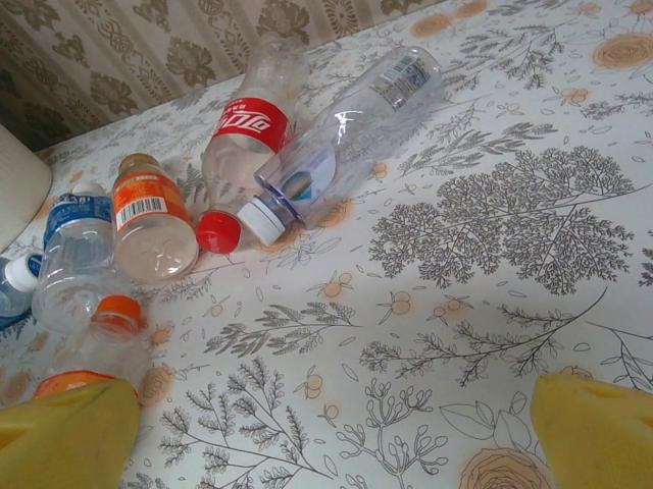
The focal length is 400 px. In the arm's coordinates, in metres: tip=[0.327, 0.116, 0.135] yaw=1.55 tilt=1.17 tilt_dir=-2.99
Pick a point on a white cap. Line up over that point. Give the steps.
White cap: at (261, 221)
Spot straight below the gripper: (435, 477)
Offset right in the image ≈ -0.081 m
Offset up in the image ≈ 0.151 m
Image right, in the arm's axes = (cos(yaw), sin(yaw)) = (cos(1.55), sin(1.55)) = (0.021, 1.000)
Image up, in the arm's axes = (-sin(yaw), cos(yaw)) = (-1.000, 0.021)
Move = offset right * image right + offset up * image up = -0.081 * (0.021, 1.000) + 0.151 * (-1.000, 0.021) = (-0.153, -0.078) m
New position = tip + move = (0.327, 0.116) + (-0.153, -0.078) = (0.174, 0.038) m
Distance to move = sqrt((-0.153)^2 + (-0.078)^2) = 0.172 m
Lined up before moving (within 0.02 m)? 0.172 >= 0.02, so no
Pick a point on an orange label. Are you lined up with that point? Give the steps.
Orange label: at (146, 193)
Spot straight below the gripper: (435, 477)
Offset right in the image ≈ -0.174 m
Offset up in the image ≈ 0.195 m
Image right, in the arm's axes = (cos(yaw), sin(yaw)) = (cos(1.55), sin(1.55)) = (0.021, 1.000)
Image up, in the arm's axes = (-sin(yaw), cos(yaw)) = (-1.000, 0.021)
Move = offset right * image right + offset up * image up = -0.174 * (0.021, 1.000) + 0.195 * (-1.000, 0.021) = (-0.199, -0.170) m
New position = tip + move = (0.327, 0.116) + (-0.199, -0.170) = (0.128, -0.054) m
Distance to move = sqrt((-0.199)^2 + (-0.170)^2) = 0.262 m
Lined up (within 0.02 m)? 0.262 >= 0.02, so no
